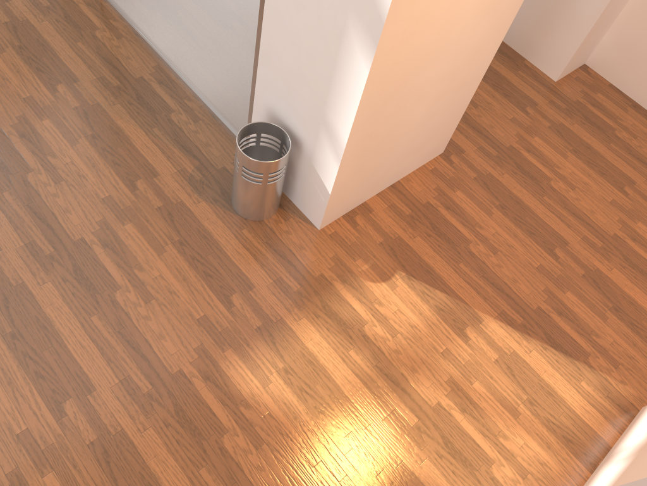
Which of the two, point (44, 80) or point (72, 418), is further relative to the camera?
point (44, 80)

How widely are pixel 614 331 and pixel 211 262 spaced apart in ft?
6.76

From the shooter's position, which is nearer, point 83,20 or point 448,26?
point 448,26

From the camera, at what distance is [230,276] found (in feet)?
8.63

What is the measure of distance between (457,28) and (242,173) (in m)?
1.11

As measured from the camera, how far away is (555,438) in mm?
2489

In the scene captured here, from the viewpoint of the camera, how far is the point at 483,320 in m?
2.76

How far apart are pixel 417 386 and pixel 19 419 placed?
1620 millimetres

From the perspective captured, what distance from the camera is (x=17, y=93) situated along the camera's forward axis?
2.99m

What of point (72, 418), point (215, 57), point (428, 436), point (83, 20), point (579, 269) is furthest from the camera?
point (83, 20)

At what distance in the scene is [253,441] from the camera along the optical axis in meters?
2.25

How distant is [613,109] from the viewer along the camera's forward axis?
3.90 m

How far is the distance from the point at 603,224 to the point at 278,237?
192 cm

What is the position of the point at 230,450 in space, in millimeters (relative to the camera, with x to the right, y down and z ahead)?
(-365, 816, 2211)

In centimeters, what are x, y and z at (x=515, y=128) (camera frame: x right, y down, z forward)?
(123, -73, 360)

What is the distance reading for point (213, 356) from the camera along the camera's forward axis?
241cm

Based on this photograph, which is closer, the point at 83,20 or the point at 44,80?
the point at 44,80

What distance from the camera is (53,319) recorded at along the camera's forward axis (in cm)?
236

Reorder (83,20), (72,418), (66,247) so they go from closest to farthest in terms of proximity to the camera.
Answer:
1. (72,418)
2. (66,247)
3. (83,20)

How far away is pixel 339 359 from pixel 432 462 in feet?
1.88

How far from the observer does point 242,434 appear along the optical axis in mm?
2253

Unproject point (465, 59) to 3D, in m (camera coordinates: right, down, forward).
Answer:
(0.65, -0.84, 2.56)

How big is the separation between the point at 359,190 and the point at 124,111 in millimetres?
1365
